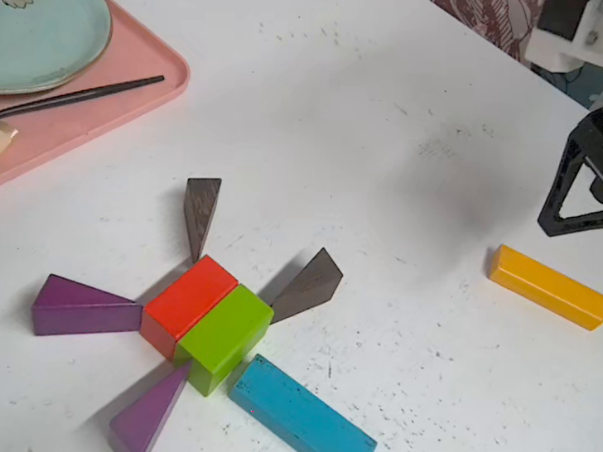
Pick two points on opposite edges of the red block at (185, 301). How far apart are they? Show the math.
Physical span ≈ 6.3 cm
Opposite edges: (150, 342), (218, 265)
Span in pixels = √((218 - 150)² + (342 - 265)²) = 103 px
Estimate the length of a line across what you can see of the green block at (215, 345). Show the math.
Physical span ≈ 6.3 cm
Opposite edges: (190, 372), (261, 300)
Span in pixels = √((261 - 190)² + (372 - 300)²) = 101 px
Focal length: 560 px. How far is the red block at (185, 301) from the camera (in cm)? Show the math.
Distance from the camera = focal length · physical span / span in pixels = 560 · 6.3 / 103 = 34.3 cm
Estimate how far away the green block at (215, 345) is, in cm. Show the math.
Distance from the camera = focal length · physical span / span in pixels = 560 · 6.3 / 101 = 34.9 cm
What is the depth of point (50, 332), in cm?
34.4
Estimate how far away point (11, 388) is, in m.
0.324
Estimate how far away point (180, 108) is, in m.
0.495
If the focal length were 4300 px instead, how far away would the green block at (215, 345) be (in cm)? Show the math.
Distance from the camera = focal length · physical span / span in pixels = 4300 · 6.3 / 101 = 268.2 cm
